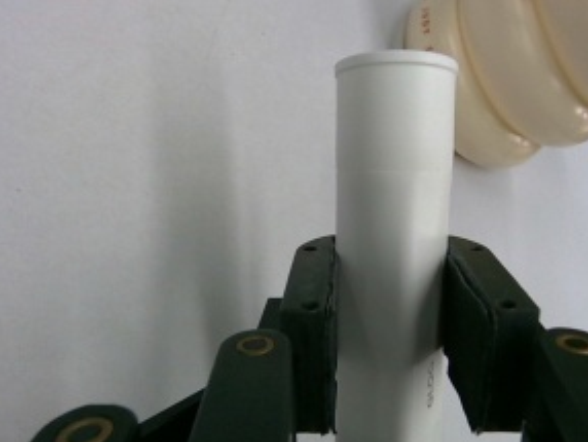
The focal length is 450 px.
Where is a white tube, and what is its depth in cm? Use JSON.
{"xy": [395, 85], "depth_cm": 7.1}
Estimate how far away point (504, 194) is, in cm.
25.7
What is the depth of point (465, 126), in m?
0.204
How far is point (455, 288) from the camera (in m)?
0.078
